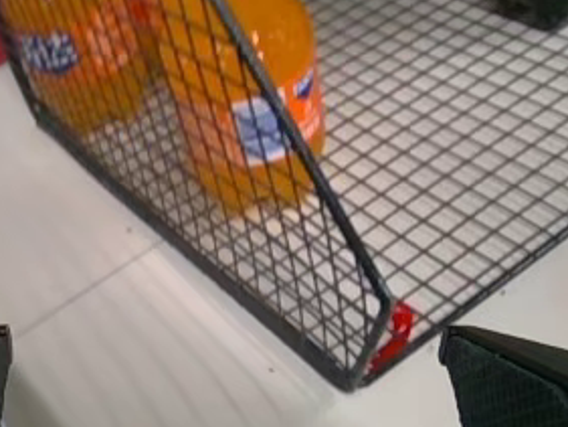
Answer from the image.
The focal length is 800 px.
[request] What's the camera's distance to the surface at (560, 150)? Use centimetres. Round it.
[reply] About 36 cm.
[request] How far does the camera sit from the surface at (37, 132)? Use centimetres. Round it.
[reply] About 44 cm.
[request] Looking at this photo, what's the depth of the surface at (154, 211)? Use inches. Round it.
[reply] About 15 in.
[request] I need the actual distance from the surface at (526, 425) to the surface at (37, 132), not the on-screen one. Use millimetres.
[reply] About 392 mm.
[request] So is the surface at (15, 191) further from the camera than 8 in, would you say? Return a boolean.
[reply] True
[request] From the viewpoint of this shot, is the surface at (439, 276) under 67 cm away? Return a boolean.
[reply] True
